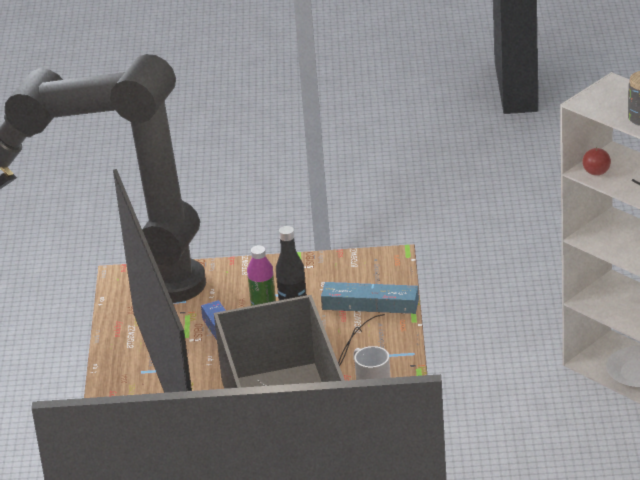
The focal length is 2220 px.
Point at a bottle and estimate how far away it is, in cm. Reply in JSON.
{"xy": [260, 277], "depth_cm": 462.9}
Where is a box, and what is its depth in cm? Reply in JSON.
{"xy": [370, 297], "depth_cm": 465.8}
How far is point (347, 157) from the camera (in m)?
6.743
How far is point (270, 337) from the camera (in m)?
4.478
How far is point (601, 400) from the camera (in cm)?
569.0
